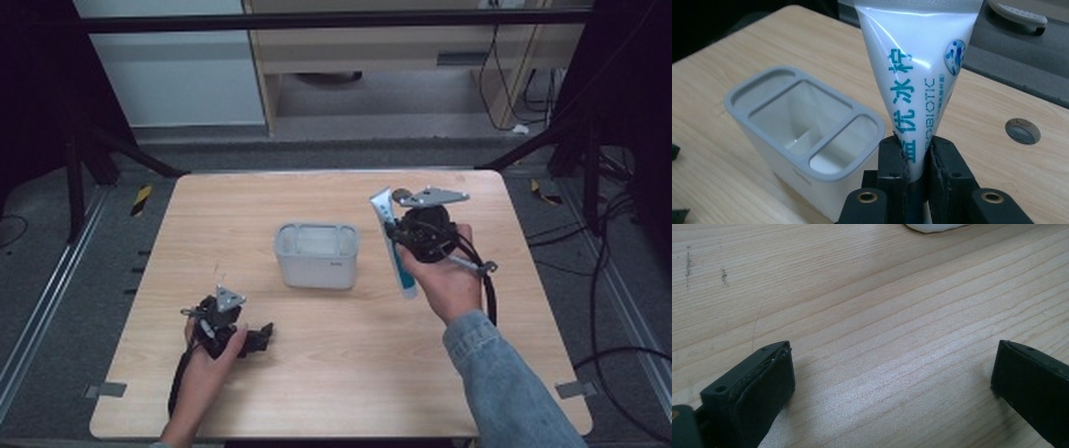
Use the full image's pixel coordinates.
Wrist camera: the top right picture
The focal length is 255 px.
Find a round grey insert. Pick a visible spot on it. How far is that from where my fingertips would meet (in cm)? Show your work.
Where the fingertips would meet: pixel (911, 160), depth ≈ 11.2 cm
Round grey insert: pixel (1021, 129), depth ≈ 36.7 cm
Forward = object depth − fingertip depth = 36.7 − 11.2 = 25.5 cm
Right of the fingertips ≈ 18.0 cm
Down from the fingertips ≈ -2.5 cm
Straight-line distance = √(forward² + right² + down²) = √(25.5² + 18.0² + (-2.5)²) = 31.3 cm
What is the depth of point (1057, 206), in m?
0.298
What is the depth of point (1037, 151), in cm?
34.4
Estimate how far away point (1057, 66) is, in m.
1.434
